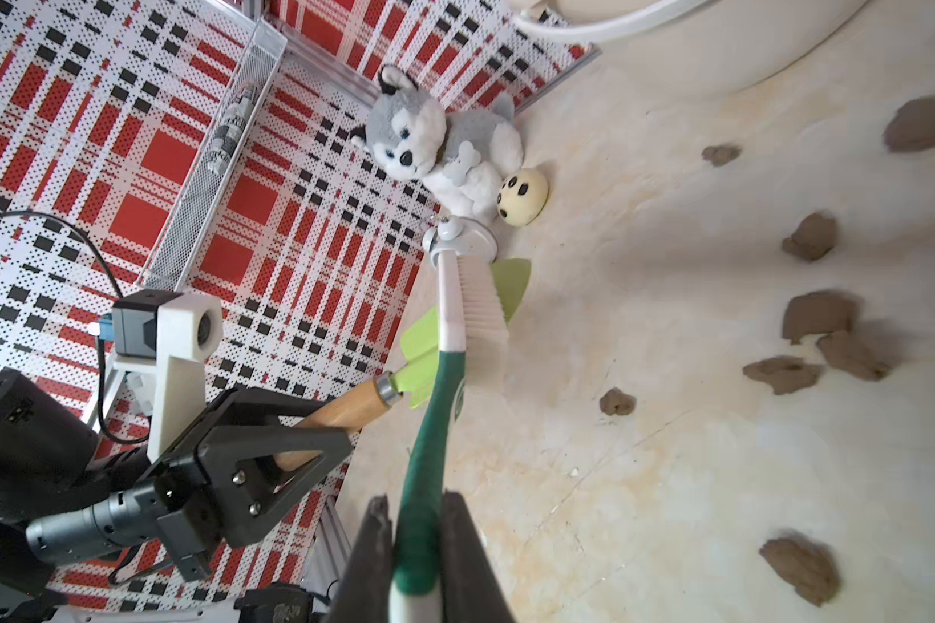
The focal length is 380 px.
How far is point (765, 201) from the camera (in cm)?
25.3
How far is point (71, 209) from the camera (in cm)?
60.1
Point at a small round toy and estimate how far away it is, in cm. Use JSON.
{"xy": [525, 189], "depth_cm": 46.5}
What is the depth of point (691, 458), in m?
0.24
